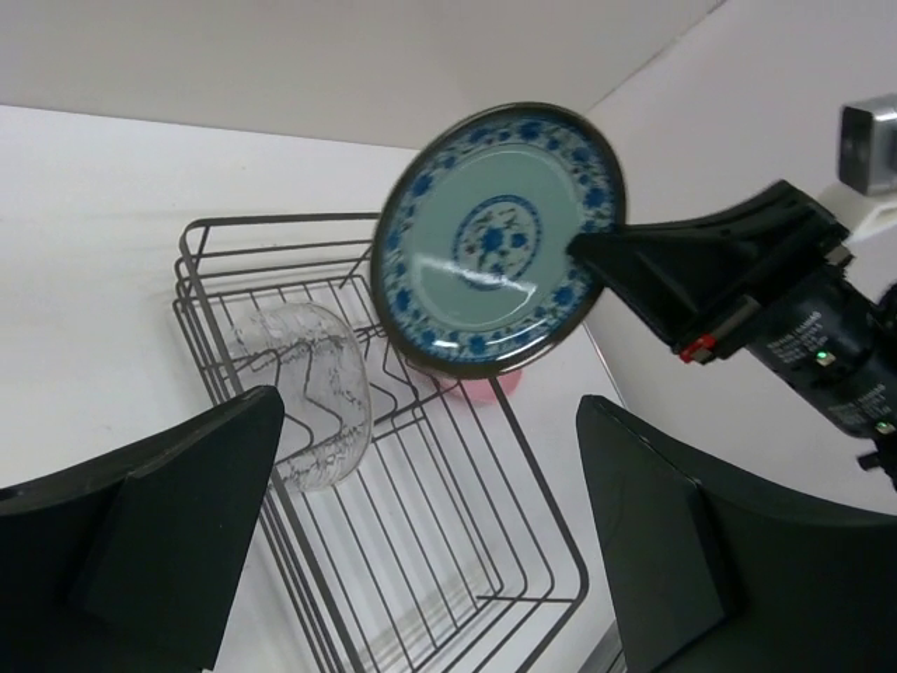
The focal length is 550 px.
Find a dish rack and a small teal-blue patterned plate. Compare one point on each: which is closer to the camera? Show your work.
Dish rack: pixel (437, 561), depth ≈ 53.9 cm
Small teal-blue patterned plate: pixel (478, 286), depth ≈ 30.4 cm
Depths: 30.4 < 53.9
Answer: small teal-blue patterned plate
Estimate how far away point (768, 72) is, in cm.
77.5
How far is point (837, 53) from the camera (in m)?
0.724
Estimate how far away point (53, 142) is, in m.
0.455
